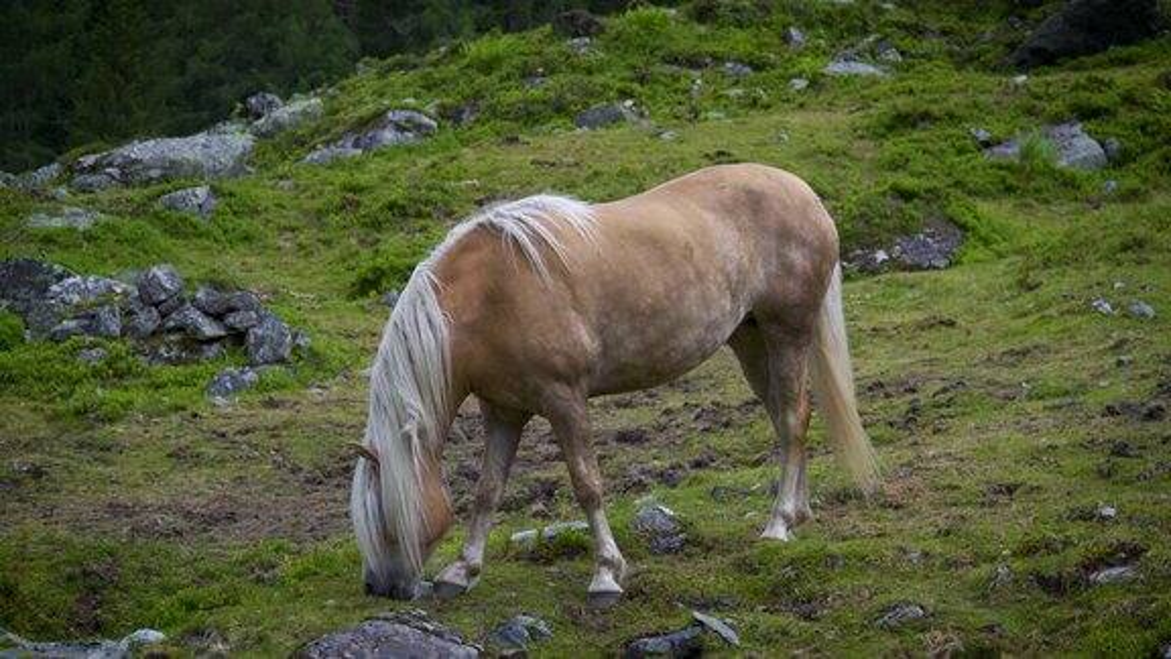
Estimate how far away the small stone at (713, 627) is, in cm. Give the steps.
Endpoints: (692, 610), (740, 642)
Physical size: about 27.6 cm
Apparent size = sqrt((740 - 692)^2 + (642 - 610)^2) = 58 px
Focal length: about 1540 px
Distance = focal length * physical size / apparent size = 1540 * 27.6 / 58 = 732.8 cm
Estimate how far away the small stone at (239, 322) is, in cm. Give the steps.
Endpoints: (222, 320), (259, 319)
Physical size: about 34.5 cm
Apparent size = sqrt((259 - 222)^2 + (320 - 319)^2) = 37 px
Distance = focal length * physical size / apparent size = 1540 * 34.5 / 37 = 1435.9 cm
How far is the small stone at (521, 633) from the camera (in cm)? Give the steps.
Endpoints: (494, 643), (545, 620)
Physical size: about 27.2 cm
Apparent size = sqrt((545 - 494)^2 + (643 - 620)^2) = 56 px
Distance = focal length * physical size / apparent size = 1540 * 27.2 / 56 = 748.0 cm
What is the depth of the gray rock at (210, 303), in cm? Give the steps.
Endpoints: (193, 302), (231, 302)
Physical size: about 35.4 cm
Apparent size = 231 - 193 = 38 px
Distance = focal length * physical size / apparent size = 1540 * 35.4 / 38 = 1434.6 cm
